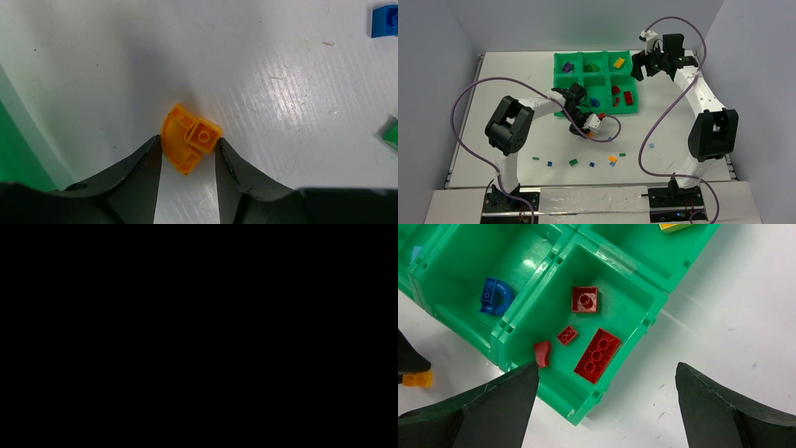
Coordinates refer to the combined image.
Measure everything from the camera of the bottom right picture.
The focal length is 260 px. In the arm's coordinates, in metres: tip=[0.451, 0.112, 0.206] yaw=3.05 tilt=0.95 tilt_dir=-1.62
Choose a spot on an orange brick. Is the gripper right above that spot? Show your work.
Orange brick: at (416, 379)
Spot straight below the gripper: (617, 363)
Error right in the picture ~ -0.273 m
Error up in the picture ~ -0.026 m
Picture right, in the arm's axes = (cos(yaw), sin(yaw)) = (cos(3.05), sin(3.05)) = (-0.996, 0.091)
Picture up, in the arm's axes = (-sin(yaw), cos(yaw)) = (-0.091, -0.996)
Move = error right * picture right + error up * picture up = -0.273 * (-0.996, 0.091) + (-0.026) * (-0.091, -0.996) = (0.274, 0.001) m
Target = tip + move = (0.451, 0.112) + (0.274, 0.001) = (0.725, 0.113) m
Distance to move = sqrt(0.274**2 + 0.001**2) = 0.274 m
Lined up (within 0.02 m)? 0.274 >= 0.02, so no
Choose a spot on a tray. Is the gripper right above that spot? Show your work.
Tray: at (504, 237)
Spot straight below the gripper: (617, 363)
Error right in the picture ~ -0.158 m
Error up in the picture ~ 0.166 m
Picture right, in the arm's axes = (cos(yaw), sin(yaw)) = (cos(3.05), sin(3.05)) = (-0.996, 0.091)
Picture up, in the arm's axes = (-sin(yaw), cos(yaw)) = (-0.091, -0.996)
Move = error right * picture right + error up * picture up = -0.158 * (-0.996, 0.091) + 0.166 * (-0.091, -0.996) = (0.142, -0.180) m
Target = tip + move = (0.451, 0.112) + (0.142, -0.180) = (0.593, -0.068) m
Distance to move = sqrt(0.142**2 + (-0.180)**2) = 0.229 m
Lined up (within 0.02 m)? 0.229 >= 0.02, so no
